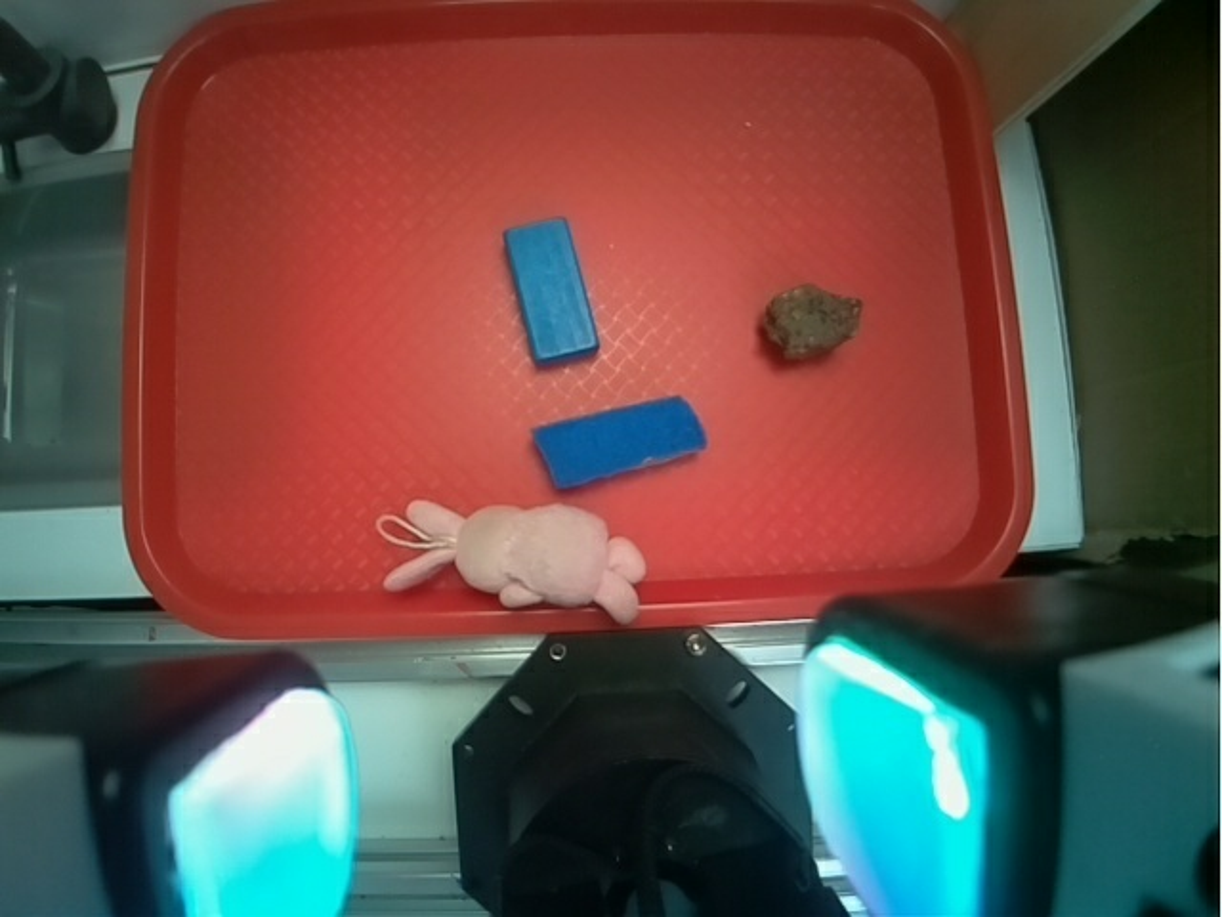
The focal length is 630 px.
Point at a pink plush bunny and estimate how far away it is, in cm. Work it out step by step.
Location: (524, 553)
Opposite edges: (428, 541), (645, 571)
Size in pixels = sqrt((645 - 428)**2 + (571 - 541)**2) = 219 px
Actual size ~ 9.5 cm
Distance from the camera = focal length * actual size / size in pixels = 630 * 9.5 / 219 = 27.3 cm
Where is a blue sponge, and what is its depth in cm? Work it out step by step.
Location: (621, 442)
Opposite edges: (543, 462), (697, 418)
Size in pixels = sqrt((697 - 543)**2 + (462 - 418)**2) = 160 px
Actual size ~ 7.1 cm
Distance from the camera = focal length * actual size / size in pixels = 630 * 7.1 / 160 = 28.0 cm
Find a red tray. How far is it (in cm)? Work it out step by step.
Location: (344, 172)
Opposite edges: (126, 319), (1014, 319)
Size in pixels = 1014 - 126 = 888 px
Actual size ~ 40.5 cm
Distance from the camera = focal length * actual size / size in pixels = 630 * 40.5 / 888 = 28.7 cm
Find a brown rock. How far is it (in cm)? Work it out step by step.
Location: (812, 318)
Opposite edges: (765, 339), (861, 301)
Size in pixels = sqrt((861 - 765)**2 + (339 - 301)**2) = 103 px
Actual size ~ 4.5 cm
Distance from the camera = focal length * actual size / size in pixels = 630 * 4.5 / 103 = 27.5 cm
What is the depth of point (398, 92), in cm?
29.4
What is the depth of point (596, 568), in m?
0.252
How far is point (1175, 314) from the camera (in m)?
0.240
